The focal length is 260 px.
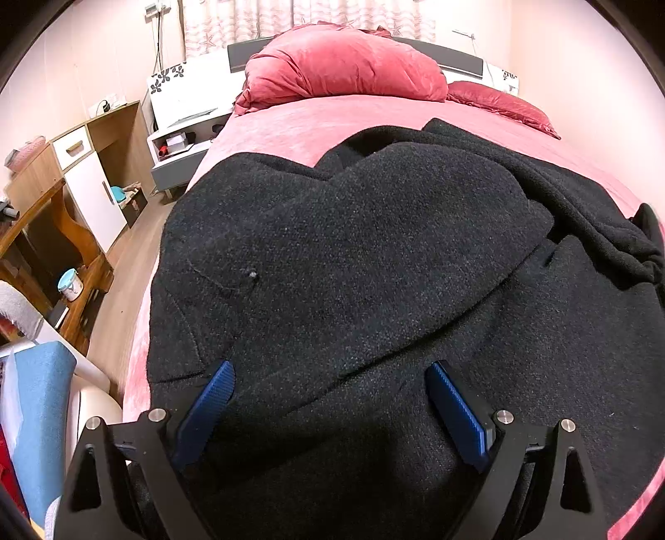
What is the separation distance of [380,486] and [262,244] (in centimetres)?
10.5

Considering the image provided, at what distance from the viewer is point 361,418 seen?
88mm

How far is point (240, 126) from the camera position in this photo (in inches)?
20.44

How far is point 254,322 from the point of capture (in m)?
0.102

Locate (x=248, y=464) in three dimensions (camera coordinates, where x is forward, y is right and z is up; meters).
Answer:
(0.079, -0.032, -0.069)

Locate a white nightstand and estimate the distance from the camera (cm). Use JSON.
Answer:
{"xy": [183, 146], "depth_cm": 117.4}

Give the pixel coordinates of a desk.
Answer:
(83,241)

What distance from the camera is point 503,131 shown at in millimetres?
494

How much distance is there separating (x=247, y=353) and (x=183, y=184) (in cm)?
167.7

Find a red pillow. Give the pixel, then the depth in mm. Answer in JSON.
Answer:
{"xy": [507, 108], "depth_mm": 843}

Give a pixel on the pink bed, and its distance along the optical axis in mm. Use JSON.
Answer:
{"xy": [299, 125], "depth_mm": 422}

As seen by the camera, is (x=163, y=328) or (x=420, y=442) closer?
(x=420, y=442)

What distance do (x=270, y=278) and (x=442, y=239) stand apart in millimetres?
74

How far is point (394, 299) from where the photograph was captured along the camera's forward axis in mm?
99

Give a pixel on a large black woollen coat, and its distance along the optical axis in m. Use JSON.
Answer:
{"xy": [374, 258], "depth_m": 0.101}

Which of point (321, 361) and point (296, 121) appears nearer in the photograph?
point (321, 361)

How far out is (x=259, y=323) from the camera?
0.335 feet

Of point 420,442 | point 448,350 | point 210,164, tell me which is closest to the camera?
point 420,442

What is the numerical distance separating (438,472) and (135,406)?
161mm

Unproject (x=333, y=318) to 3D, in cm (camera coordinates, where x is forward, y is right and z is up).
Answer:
(9.9, 0.1, -1.2)

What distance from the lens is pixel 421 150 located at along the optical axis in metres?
0.107

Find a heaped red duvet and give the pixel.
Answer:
[345, 67]

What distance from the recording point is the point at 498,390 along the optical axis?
3.28 inches
